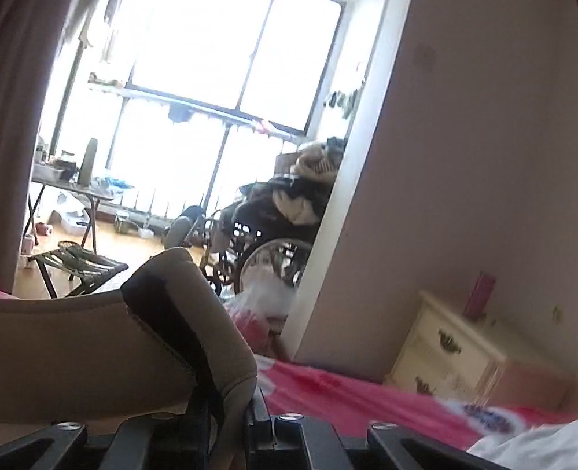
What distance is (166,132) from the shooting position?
2979 millimetres

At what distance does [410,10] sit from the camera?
1.526m

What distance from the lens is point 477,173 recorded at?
1.647 m

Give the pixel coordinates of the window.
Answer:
(224,41)

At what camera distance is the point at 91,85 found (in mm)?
2658

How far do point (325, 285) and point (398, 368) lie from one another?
43.0 cm

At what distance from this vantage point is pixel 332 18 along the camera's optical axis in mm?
3125

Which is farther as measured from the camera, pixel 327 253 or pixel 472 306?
pixel 327 253

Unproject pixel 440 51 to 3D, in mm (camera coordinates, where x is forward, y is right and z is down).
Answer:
(1566, 624, -753)

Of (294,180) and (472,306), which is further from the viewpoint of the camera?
(294,180)

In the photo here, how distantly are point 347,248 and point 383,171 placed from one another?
1.069 ft

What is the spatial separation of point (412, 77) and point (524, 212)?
0.736 metres

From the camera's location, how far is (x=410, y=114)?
1.592 metres

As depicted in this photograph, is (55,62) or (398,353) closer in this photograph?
(55,62)

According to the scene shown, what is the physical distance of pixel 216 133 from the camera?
3.052m

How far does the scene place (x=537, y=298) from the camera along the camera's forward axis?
147.3 cm

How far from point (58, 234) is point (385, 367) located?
6.610 feet

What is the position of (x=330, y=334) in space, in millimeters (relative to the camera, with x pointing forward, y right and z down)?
(1679, 170, 389)
